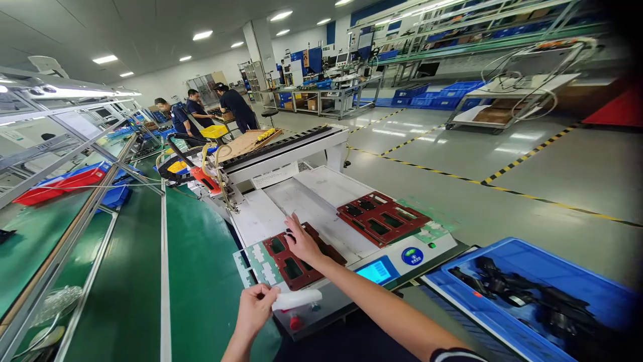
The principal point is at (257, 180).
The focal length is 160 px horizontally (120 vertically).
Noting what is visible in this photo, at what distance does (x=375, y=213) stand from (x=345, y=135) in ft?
1.570

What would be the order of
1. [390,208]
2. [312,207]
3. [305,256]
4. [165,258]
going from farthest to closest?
[165,258], [312,207], [390,208], [305,256]

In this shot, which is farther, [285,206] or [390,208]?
[285,206]

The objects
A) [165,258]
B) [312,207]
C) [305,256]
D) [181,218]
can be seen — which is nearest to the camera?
[305,256]

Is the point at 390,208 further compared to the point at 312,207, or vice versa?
the point at 312,207

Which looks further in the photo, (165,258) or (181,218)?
(181,218)

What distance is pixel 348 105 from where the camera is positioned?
3.547 meters

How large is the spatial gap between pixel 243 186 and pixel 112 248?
3.527 feet

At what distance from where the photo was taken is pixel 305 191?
885 millimetres

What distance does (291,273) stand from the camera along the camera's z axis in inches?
20.70

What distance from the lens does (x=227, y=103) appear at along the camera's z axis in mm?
2676

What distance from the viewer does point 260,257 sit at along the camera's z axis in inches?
26.16

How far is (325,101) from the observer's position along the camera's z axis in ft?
12.842

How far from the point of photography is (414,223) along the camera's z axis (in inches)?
21.26

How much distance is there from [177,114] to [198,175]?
3.084 metres

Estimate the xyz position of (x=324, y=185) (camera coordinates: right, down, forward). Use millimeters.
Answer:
(363, 34, 861)

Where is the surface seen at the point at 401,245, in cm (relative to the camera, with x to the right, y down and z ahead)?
(53.6, 32.0, 59.0)

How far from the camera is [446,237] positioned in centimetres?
62.0

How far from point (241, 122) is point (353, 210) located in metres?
2.838

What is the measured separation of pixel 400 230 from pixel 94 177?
4.914 feet

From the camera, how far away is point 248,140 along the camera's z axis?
2.301 metres

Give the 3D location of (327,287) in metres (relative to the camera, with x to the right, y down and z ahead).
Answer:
(0.233, 0.469, 0.524)

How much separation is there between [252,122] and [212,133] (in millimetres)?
762
